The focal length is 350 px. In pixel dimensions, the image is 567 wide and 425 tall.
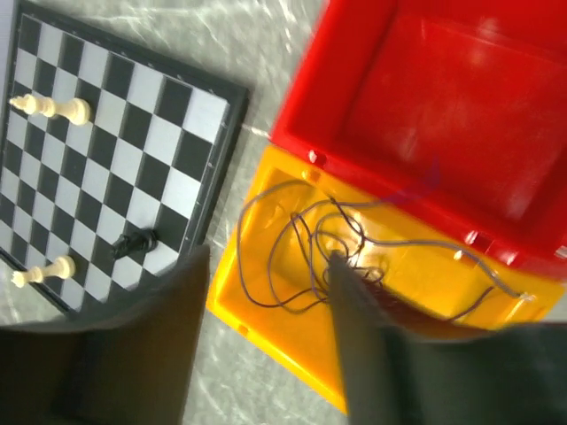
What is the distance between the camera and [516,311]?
0.610 feet

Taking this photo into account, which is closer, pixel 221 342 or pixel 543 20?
pixel 543 20

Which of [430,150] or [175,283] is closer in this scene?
[175,283]

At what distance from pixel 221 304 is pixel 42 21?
0.360m

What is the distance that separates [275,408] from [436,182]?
0.804 feet

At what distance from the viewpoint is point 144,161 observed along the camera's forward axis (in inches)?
12.64

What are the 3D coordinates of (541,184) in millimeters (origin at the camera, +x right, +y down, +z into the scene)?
(158, -18, 209)

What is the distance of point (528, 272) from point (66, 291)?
0.442 meters

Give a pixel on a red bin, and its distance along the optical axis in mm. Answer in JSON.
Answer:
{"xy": [443, 106], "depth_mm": 227}

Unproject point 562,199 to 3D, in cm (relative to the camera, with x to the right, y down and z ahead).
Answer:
(15.5, -0.8, 19.0)

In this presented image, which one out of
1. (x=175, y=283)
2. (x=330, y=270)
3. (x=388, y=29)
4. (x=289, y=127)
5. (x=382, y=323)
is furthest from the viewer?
(x=388, y=29)

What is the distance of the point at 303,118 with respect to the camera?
20.2 centimetres

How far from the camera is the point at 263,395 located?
0.323m

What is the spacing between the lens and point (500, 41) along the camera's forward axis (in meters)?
0.208

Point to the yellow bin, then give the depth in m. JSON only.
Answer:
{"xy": [265, 328], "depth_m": 0.227}

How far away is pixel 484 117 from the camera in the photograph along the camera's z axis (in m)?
0.218

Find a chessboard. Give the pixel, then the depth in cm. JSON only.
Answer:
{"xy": [106, 142], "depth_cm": 33.9}

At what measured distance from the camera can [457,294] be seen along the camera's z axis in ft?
0.783

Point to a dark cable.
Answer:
[357,227]

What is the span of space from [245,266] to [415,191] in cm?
12.2

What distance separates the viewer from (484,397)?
0.040m
